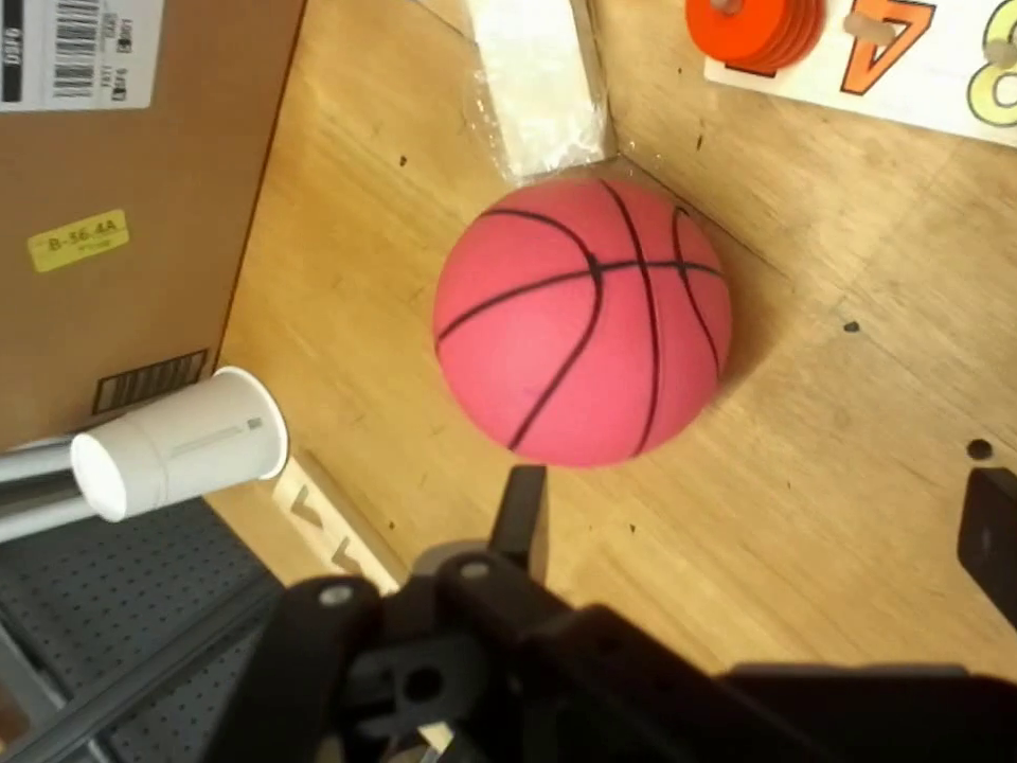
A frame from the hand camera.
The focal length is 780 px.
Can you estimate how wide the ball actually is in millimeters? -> 109
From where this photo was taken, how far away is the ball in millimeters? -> 256
